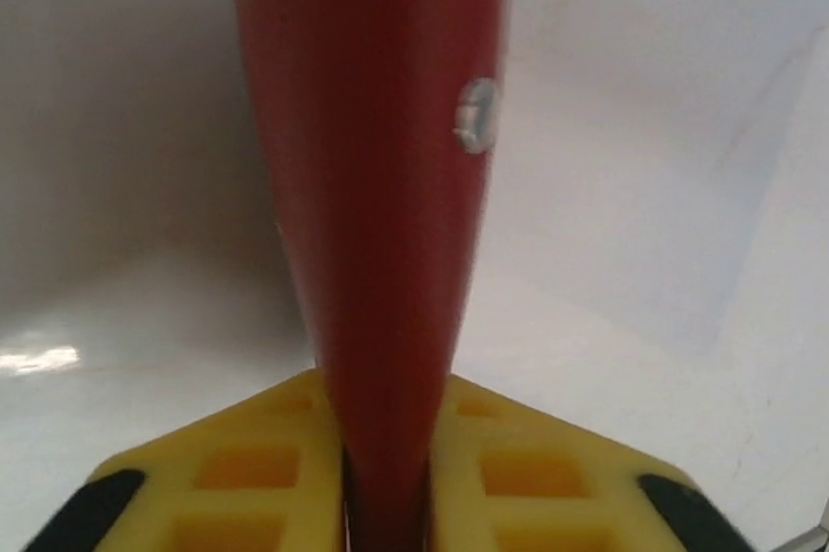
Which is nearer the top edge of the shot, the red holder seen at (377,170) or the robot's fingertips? the red holder seen at (377,170)
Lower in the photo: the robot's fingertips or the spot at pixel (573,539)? the spot at pixel (573,539)
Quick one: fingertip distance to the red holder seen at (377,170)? 49 mm
